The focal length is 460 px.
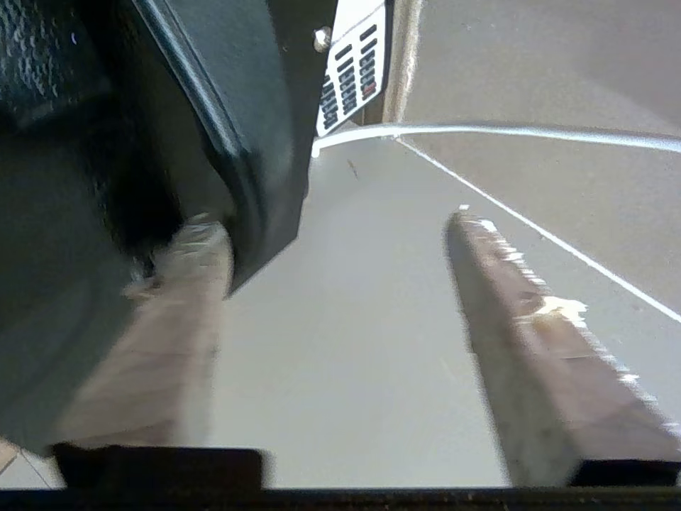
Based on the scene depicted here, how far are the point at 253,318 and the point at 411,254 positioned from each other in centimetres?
18.7

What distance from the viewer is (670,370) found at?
456mm

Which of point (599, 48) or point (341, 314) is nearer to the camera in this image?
point (599, 48)

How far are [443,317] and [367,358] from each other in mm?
91

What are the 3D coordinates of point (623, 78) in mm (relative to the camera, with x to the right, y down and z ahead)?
(187, -118, 317)

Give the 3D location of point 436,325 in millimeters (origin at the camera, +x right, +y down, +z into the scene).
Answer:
(99, 73, 485)

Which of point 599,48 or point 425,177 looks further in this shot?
point 425,177

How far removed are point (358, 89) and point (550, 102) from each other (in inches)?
6.01

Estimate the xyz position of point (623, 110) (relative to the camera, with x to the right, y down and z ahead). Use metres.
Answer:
(0.199, -0.102, 0.337)

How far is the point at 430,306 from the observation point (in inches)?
19.35

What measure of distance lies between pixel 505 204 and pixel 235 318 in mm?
323

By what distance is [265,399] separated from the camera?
1.521ft

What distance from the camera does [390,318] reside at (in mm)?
489

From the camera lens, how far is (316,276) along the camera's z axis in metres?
0.51

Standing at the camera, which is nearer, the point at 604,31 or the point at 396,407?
the point at 604,31

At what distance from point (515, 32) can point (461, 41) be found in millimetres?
52

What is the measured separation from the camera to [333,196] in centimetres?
53.1

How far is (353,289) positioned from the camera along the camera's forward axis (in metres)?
0.50

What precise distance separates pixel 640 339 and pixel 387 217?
276mm

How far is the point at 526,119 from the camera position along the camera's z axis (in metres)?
0.41

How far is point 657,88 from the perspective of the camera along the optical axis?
308mm
